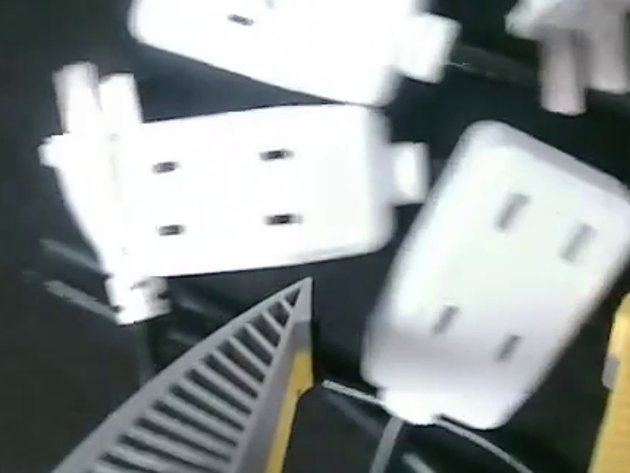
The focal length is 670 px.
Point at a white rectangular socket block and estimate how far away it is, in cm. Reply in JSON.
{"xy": [516, 221], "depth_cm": 10.7}
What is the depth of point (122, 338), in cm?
15.4
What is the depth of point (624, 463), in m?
0.079
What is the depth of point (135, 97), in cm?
14.8
